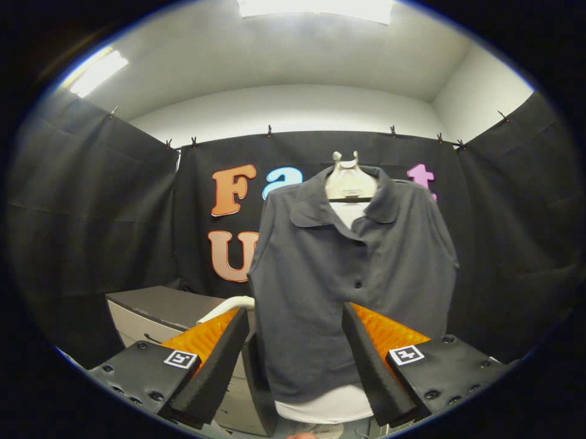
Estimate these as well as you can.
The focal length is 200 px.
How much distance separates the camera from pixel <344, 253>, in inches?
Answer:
15.1 inches
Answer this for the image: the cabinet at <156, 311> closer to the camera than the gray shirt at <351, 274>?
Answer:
No
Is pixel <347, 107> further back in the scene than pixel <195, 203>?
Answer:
Yes
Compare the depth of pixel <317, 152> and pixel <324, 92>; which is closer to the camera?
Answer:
Pixel <317, 152>
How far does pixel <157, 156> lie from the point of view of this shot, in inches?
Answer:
40.1 inches
